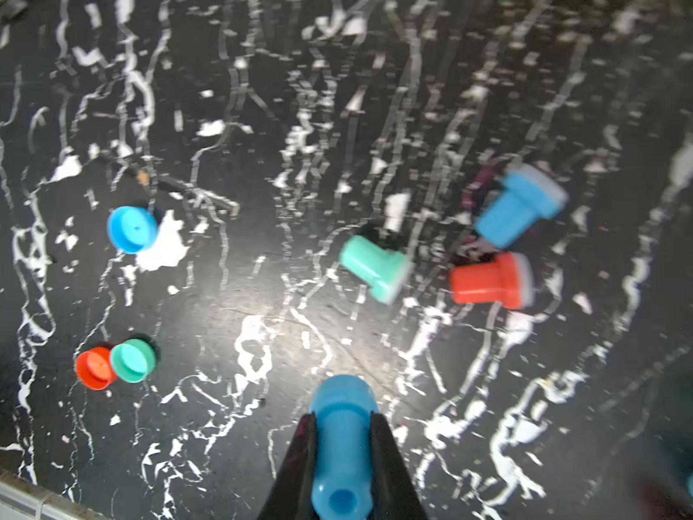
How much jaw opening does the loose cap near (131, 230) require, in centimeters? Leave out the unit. 3.0
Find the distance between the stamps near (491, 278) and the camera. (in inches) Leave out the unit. 5.6
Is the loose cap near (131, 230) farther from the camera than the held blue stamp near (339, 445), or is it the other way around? loose cap
